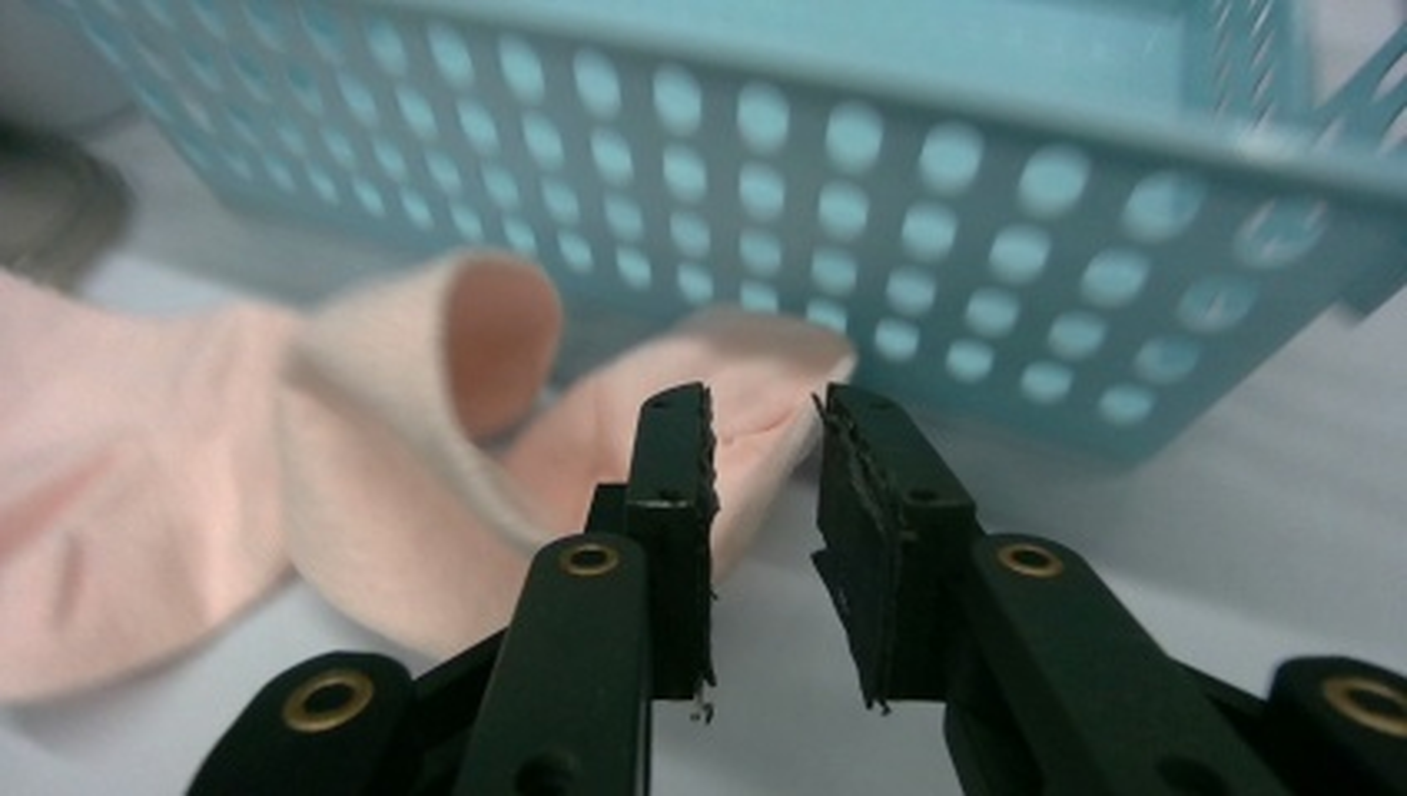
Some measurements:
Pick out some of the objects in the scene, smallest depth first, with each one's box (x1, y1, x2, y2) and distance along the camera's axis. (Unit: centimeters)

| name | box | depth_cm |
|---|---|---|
| blue plastic basket | [63, 0, 1407, 458] | 10.8 |
| pink cloth | [0, 255, 853, 700] | 16.5 |

